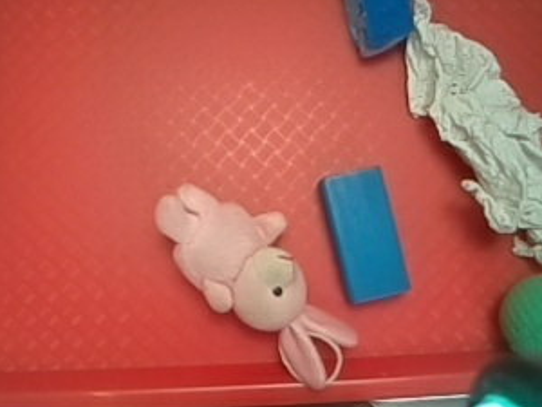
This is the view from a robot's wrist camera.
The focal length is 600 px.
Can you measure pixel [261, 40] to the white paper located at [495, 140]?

12.3 centimeters

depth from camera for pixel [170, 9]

29.8 centimeters

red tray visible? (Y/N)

Y

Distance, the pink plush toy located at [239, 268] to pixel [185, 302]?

3.7 centimeters

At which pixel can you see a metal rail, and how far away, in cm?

Not visible

